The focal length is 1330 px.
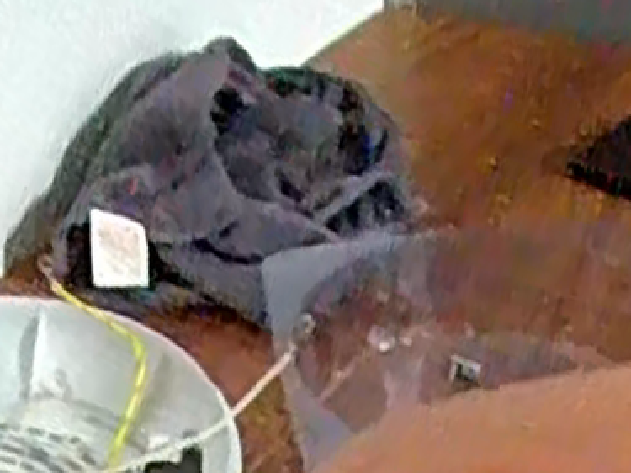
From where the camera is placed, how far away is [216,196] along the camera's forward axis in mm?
654

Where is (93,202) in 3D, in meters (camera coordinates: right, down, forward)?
(-0.105, -0.016, 0.632)

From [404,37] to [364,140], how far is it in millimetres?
308

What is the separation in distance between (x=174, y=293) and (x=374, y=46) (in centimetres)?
43.9

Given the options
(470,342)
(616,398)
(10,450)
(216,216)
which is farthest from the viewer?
(216,216)

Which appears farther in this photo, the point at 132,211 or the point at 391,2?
the point at 391,2

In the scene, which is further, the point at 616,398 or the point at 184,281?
the point at 184,281

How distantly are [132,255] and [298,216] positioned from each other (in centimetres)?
8.5

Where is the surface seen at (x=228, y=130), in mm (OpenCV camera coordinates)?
(-45, -55, 685)

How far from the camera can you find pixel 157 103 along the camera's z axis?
0.676m

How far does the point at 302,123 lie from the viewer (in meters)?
0.707

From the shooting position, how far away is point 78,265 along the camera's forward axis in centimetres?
61.0

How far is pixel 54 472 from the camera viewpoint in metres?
0.493

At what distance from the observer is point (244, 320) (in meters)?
0.587

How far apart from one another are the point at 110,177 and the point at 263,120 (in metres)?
0.100

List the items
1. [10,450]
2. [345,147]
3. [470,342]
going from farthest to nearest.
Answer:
[345,147], [470,342], [10,450]

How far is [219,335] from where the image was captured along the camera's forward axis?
59.3cm

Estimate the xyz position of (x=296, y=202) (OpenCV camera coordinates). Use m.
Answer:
(-0.009, -0.017, 0.663)

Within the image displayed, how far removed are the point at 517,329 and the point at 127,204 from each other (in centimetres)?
19.4

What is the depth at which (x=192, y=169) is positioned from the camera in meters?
0.659

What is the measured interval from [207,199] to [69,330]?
13.2 centimetres

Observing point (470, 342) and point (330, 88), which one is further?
point (330, 88)

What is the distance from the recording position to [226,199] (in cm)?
65.3
